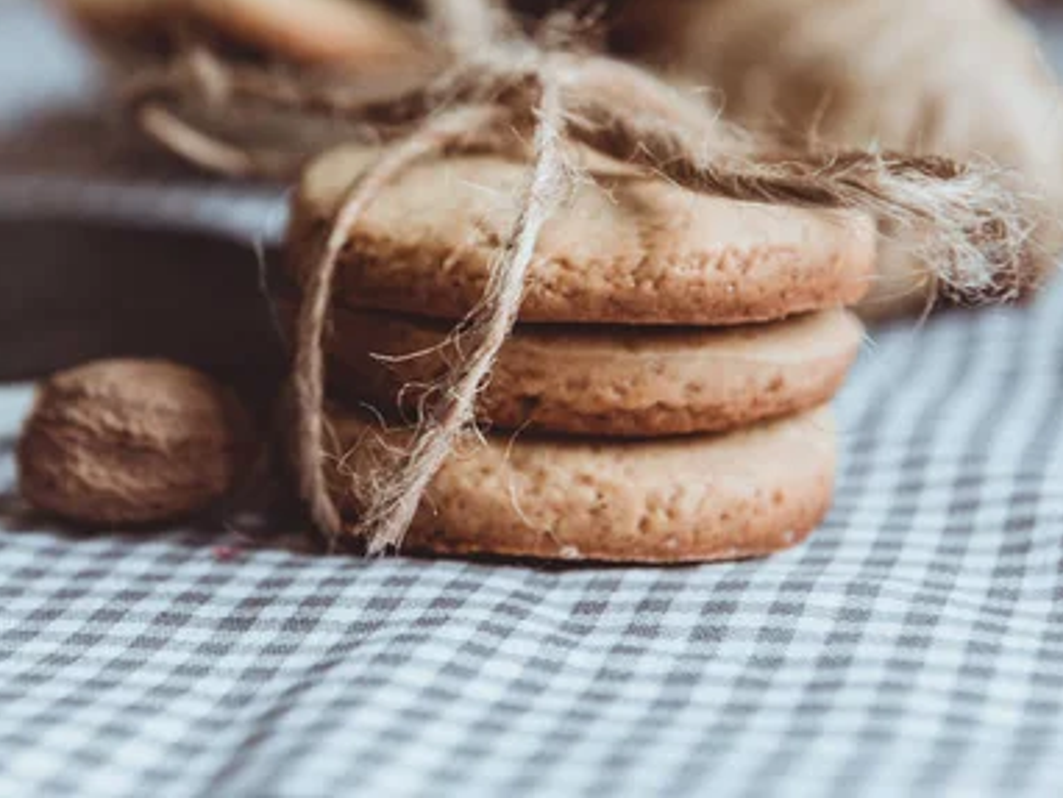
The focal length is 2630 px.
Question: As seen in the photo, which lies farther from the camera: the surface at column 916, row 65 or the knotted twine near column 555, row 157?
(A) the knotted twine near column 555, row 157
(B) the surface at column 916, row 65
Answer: B

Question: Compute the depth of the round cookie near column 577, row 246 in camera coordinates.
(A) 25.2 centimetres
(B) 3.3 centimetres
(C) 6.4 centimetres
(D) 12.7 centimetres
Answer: A

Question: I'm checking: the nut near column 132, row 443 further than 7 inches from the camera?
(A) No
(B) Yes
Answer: B

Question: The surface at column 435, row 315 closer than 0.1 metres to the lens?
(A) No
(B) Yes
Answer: A

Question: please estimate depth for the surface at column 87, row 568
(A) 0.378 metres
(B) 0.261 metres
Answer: B

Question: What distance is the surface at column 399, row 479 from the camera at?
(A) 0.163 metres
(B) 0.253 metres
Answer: B

